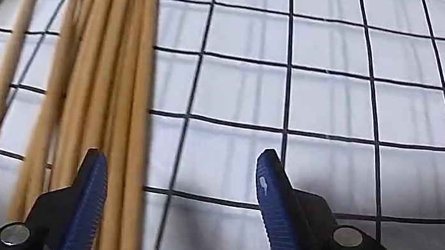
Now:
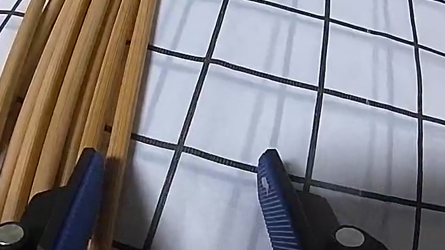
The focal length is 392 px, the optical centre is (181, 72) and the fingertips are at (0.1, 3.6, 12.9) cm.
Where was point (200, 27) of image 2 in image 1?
[193, 30]
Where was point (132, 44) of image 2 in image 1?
[141, 48]
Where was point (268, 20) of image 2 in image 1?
[245, 21]
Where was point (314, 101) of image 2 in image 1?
[285, 79]
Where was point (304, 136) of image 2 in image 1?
[279, 110]
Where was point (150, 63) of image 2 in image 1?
[157, 60]
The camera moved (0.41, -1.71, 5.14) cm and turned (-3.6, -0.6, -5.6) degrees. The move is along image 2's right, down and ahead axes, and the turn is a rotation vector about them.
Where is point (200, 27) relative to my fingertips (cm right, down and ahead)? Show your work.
Match in image 1: (193, 30)
Lens distortion: small
Without the rotation = (193, 30) rotated by (3.6, 0.6, 5.6) degrees = (203, 6)
Disparity in y = 6 - 27 = -21 px
Pixels from centre = 6 - 72 = -66 px
Depth = (focal length * move down - pixels from centre * move ahead) / disparity = (392 * (-1.71) - (-66) * 5.14) / (-21) = (-670.32 - (-339.24)) / (-21) = -331.08 / (-21) = 15.8 cm
Right of the camera = (x - centre x) * depth / focal length = (200 - 181) * 15.8 / 392 = 0.8 cm
Down from the camera = (y - centre y) * depth / focal length = (27 - 72) * 15.8 / 392 = -1.8 cm
Offset = (right, down, depth) - fingertips = (0.8, -1.8, 15.8) - (0.1, 3.6, 12.9) = (0.7, -5.4, 2.9) cm
Would the fingertips close on that exact spot? no
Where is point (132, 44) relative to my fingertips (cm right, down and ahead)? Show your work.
Match in image 1: (141, 48)
Lens distortion: small
Without the rotation = (141, 48) rotated by (3.6, 0.6, 5.6) degrees = (149, 20)
Disparity in y = 20 - 44 = -24 px
Pixels from centre = 20 - 72 = -52 px
Depth = (focal length * move down - pixels from centre * move ahead) / disparity = (392 * (-1.71) - (-52) * 5.14) / (-24) = (-670.32 - (-267.28)) / (-24) = -403.04 / (-24) = 16.8 cm
Right of the camera = (x - centre x) * depth / focal length = (132 - 181) * 16.8 / 392 = -2.1 cm
Down from the camera = (y - centre y) * depth / focal length = (44 - 72) * 16.8 / 392 = -1.2 cm
Offset = (right, down, depth) - fingertips = (-2.1, -1.2, 16.8) - (0.1, 3.6, 12.9) = (-2.2, -4.8, 3.9) cm
Would the fingertips close on that exact spot? no
